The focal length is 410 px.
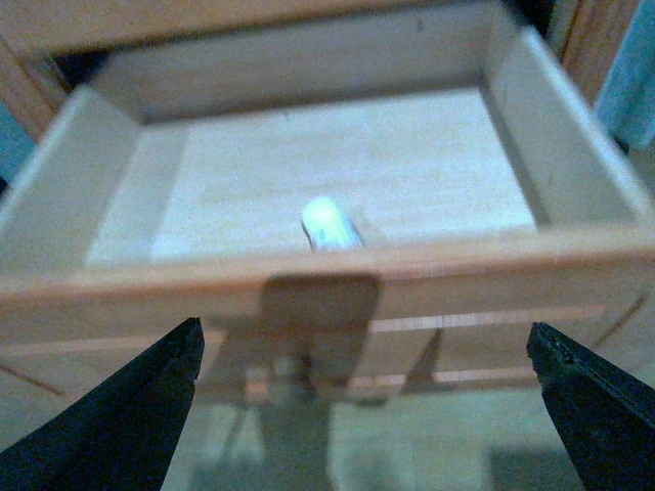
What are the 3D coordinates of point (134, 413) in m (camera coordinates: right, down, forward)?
(-0.034, 0.029, 0.072)

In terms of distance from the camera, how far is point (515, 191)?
0.325 meters

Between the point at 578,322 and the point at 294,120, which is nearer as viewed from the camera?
the point at 578,322

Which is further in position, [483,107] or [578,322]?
[483,107]

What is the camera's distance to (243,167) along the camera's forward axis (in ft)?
1.255

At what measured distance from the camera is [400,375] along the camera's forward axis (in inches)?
9.38

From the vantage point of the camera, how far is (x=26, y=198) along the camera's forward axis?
26.9cm

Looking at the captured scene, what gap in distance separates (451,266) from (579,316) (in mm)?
74

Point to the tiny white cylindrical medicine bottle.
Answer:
[329,223]

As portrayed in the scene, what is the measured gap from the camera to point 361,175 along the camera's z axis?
359 mm

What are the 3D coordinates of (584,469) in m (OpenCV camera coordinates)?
(0.052, 0.044, 0.082)

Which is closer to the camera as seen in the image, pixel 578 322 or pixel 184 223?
pixel 578 322

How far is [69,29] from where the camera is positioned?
0.896 feet

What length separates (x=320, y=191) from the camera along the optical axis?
35.3 cm

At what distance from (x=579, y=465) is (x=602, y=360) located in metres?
0.022

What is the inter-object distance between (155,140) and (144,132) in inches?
0.71

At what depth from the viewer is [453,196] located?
33.2cm

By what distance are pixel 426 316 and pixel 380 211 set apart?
0.166 m
